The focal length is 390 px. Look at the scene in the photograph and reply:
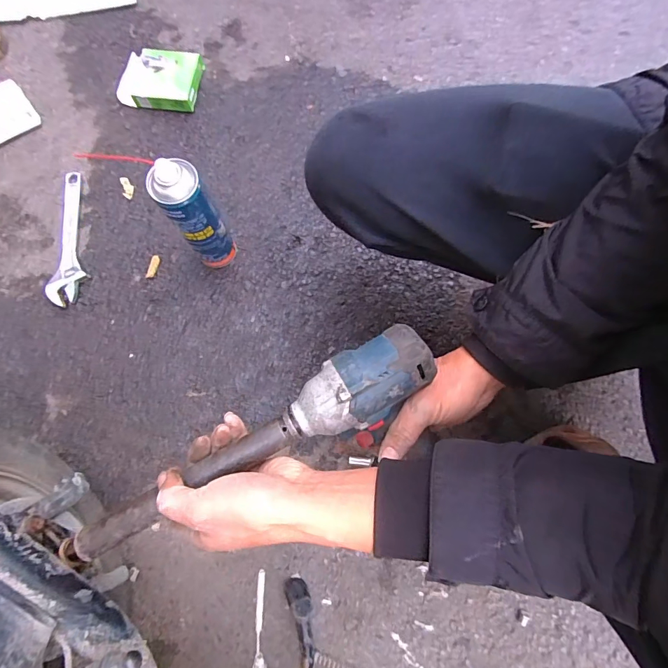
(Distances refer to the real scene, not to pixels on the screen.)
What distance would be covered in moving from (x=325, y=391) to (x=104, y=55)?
2.736 ft

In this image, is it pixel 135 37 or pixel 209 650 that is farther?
pixel 135 37

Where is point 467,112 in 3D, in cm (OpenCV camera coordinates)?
(11.8, -19.5, 34.7)

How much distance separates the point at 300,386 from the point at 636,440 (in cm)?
51.6

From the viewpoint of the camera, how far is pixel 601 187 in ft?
1.05

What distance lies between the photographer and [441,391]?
0.35 metres

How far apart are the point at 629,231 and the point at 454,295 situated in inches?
14.19

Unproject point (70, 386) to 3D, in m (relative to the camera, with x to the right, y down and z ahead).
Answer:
(-0.410, 0.082, 0.611)

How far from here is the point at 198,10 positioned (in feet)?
2.56

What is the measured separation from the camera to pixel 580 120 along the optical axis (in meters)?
0.32

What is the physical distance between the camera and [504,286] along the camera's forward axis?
0.35 m

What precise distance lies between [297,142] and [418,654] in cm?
82.4

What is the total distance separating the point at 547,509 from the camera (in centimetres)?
26.3

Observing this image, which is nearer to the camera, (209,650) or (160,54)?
(209,650)

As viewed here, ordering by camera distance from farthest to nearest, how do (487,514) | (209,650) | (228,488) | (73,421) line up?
(73,421)
(209,650)
(228,488)
(487,514)

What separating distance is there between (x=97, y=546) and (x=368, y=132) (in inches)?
16.78

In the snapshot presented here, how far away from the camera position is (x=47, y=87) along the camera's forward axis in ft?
2.41

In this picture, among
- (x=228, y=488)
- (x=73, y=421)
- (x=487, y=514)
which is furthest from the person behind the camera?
(x=73, y=421)

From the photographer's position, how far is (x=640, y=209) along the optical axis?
286mm

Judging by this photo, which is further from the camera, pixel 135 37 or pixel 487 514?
pixel 135 37

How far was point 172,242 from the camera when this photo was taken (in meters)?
0.67

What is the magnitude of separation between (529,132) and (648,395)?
0.24m

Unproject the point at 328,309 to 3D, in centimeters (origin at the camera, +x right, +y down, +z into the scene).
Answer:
(-1.0, -4.0, 64.7)
